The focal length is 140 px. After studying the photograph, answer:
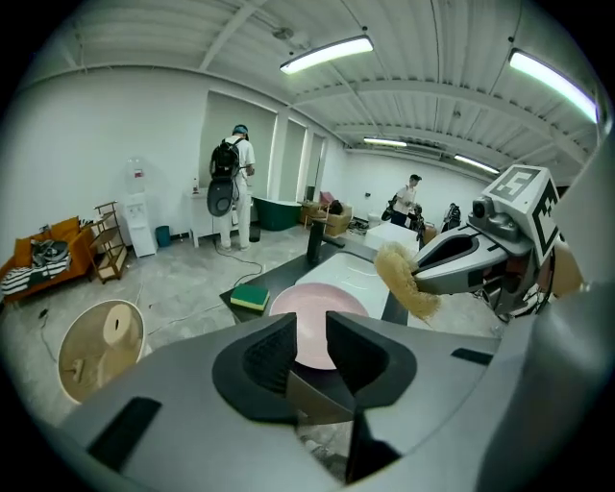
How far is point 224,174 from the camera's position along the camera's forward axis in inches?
54.18

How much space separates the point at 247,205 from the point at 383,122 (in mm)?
3588

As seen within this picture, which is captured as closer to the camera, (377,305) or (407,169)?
(377,305)

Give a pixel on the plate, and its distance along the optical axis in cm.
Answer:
(317, 313), 35.3 cm

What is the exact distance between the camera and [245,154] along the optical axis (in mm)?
1493

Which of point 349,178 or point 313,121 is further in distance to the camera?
point 349,178

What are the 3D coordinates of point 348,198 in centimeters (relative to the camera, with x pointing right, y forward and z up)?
(151.5, 529.2, 166.3)

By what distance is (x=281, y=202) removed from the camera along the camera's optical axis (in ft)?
10.10

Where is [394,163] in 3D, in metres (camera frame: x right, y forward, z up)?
(2.755, 3.910, 2.511)

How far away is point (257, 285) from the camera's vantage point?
41.2cm

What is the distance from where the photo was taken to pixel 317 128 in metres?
3.43

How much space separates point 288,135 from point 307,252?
3.53 metres

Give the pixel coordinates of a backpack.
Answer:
[225, 159]

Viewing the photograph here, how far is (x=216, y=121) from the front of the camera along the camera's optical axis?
1.71 metres

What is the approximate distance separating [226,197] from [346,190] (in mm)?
4724

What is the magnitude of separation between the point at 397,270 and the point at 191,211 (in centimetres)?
229.1

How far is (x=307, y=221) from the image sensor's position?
330.1 cm

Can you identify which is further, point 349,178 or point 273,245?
point 349,178

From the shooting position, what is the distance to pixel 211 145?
6.036ft
